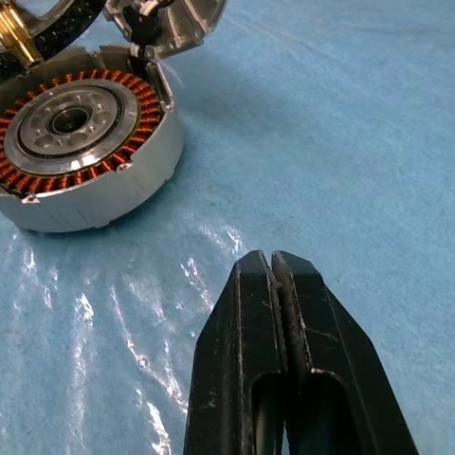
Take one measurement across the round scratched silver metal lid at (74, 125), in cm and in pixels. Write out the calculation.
Actual span ~ 5.9 cm
Edges: (5, 149), (138, 104)
Apparent span = sqrt((138 - 5)**2 + (149 - 104)**2) = 140 px
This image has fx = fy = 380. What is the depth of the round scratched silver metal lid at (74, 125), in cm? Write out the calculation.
Depth = focal length * actual span / apparent span = 380 * 5.9 / 140 = 16.0 cm
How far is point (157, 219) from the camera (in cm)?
15.9
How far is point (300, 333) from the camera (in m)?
0.066
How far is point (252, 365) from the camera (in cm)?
5.9
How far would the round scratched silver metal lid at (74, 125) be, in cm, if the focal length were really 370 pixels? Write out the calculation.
Depth = focal length * actual span / apparent span = 370 * 5.9 / 140 = 15.6 cm
